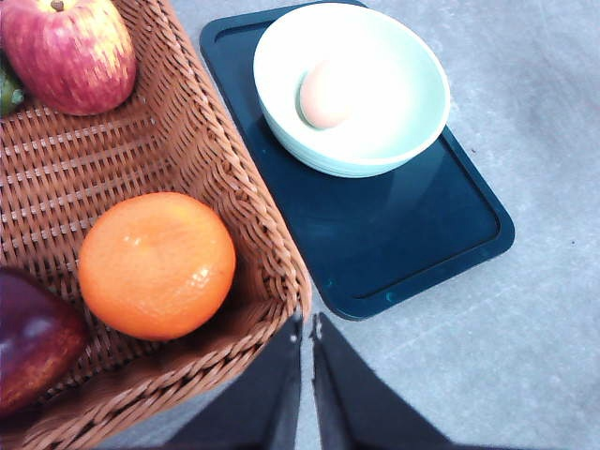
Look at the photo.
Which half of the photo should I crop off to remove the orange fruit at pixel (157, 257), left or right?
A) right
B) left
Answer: B) left
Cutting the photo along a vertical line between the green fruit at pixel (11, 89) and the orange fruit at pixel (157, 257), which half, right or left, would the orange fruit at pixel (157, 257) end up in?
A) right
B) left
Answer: A) right
